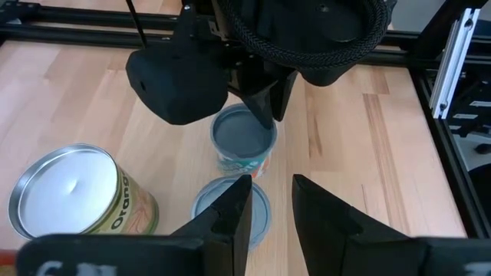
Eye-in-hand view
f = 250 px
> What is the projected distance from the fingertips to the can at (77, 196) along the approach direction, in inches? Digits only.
2.0
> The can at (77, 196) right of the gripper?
no
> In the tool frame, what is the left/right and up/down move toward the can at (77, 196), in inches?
left by 5.0, then down by 1.5
